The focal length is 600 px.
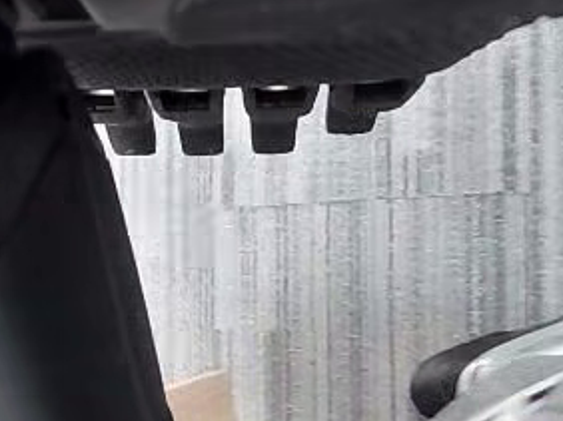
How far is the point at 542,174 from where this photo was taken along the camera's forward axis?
0.585 m

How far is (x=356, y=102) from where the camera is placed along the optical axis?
10.4 cm

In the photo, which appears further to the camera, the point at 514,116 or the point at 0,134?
the point at 514,116

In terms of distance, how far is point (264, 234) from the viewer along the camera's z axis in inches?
26.73

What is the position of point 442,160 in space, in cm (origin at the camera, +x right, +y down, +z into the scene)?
(15.4, -4.8, 61.6)

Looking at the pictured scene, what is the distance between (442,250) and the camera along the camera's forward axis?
0.610 meters

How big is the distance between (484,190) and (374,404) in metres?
0.237

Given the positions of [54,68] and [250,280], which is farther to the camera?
[250,280]

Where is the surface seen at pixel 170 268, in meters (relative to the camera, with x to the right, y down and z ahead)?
(-0.136, 0.071, 0.722)

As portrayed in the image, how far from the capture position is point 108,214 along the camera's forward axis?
0.226 ft

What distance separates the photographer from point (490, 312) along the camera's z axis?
592mm

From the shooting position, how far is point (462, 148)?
2.005 feet

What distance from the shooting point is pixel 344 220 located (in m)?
0.646

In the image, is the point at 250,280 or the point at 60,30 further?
the point at 250,280

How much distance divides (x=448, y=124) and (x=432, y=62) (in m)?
0.560

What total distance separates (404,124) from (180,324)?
0.339 m

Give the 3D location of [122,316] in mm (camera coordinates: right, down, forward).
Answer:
(-19, 13, 69)

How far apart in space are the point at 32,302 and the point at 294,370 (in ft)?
2.045

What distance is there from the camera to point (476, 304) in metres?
0.596
